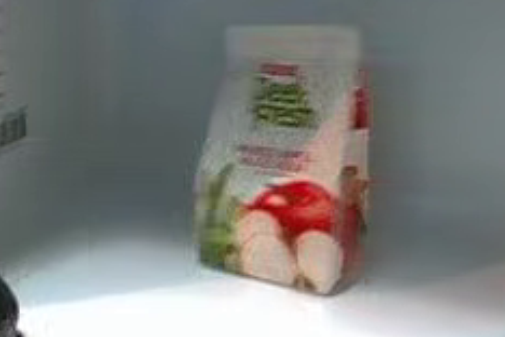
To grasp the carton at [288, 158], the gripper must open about 7.8 centimeters.
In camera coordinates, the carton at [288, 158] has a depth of 39.5 centimeters.
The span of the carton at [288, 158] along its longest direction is 12.0 centimeters.
